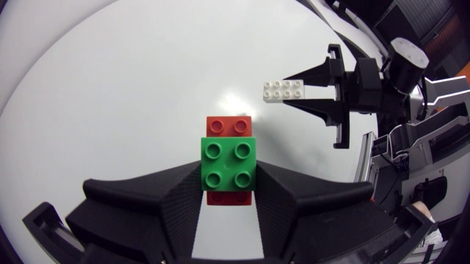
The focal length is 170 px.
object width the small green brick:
0.032 m
